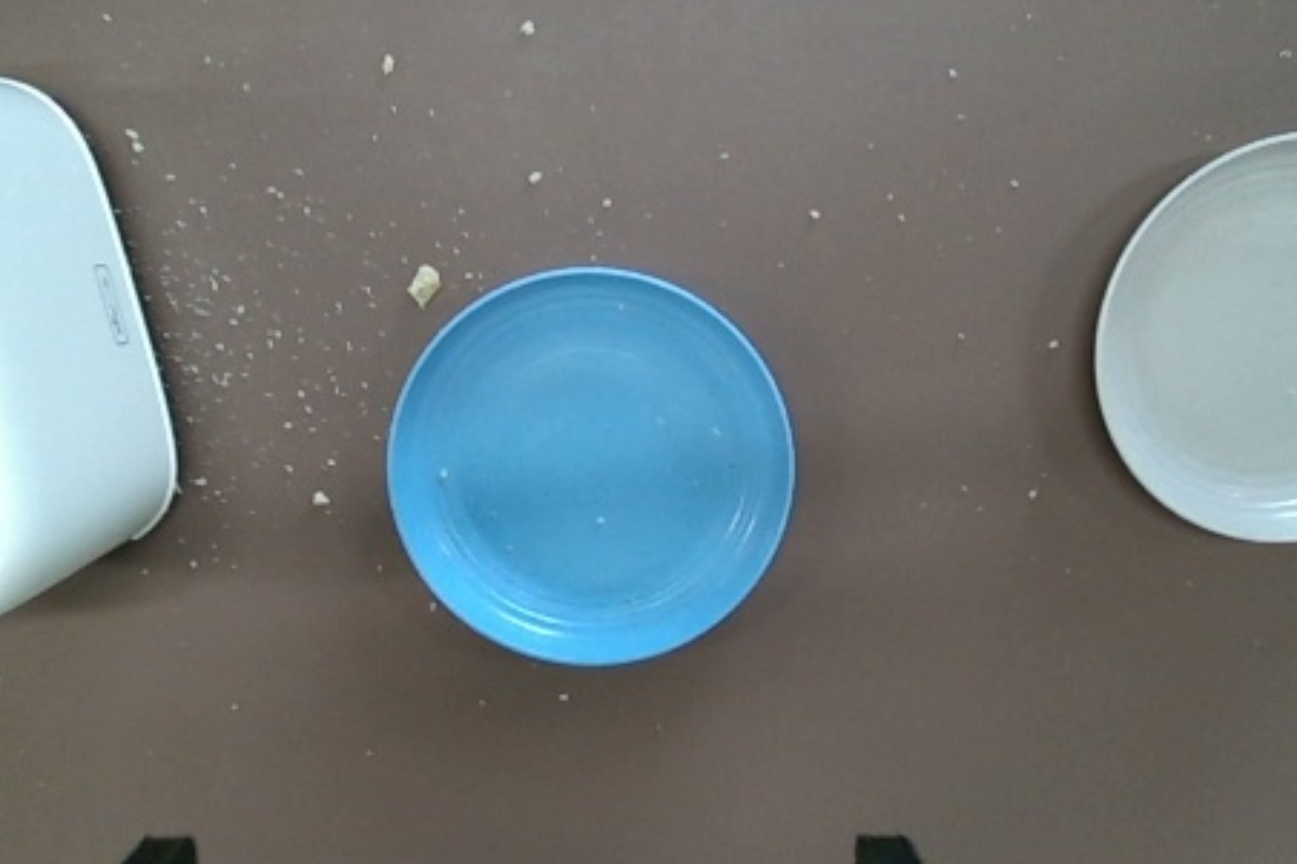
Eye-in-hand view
Query: Does the blue plate fit in 9.3 cm of space side to side? Reply YES or NO.
Result: NO
Query: what is distance of the blue plate to the camera
Result: 55.6 cm from the camera.
